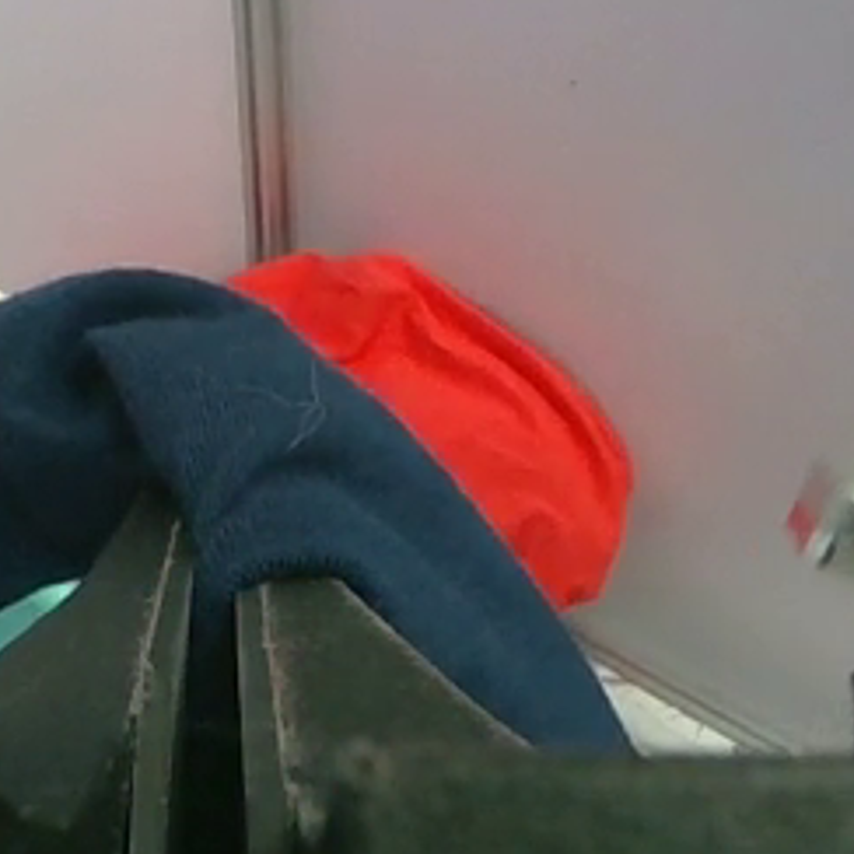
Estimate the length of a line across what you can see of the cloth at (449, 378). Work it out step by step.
True size ≈ 28.6 cm
Edges: (326, 256), (617, 544)
Apparent size = √((617 − 326)² + (544 − 256)²) = 409 px
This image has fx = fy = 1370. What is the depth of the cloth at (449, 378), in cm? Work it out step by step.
Depth = focal length × true size ÷ apparent size = 1370 × 28.6 ÷ 409 = 95.8 cm
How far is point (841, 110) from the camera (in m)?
0.724
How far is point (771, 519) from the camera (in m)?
0.875
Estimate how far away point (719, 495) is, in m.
0.896
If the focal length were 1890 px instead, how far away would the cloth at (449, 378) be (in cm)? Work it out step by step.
Depth = focal length × true size ÷ apparent size = 1890 × 28.6 ÷ 409 = 132.2 cm
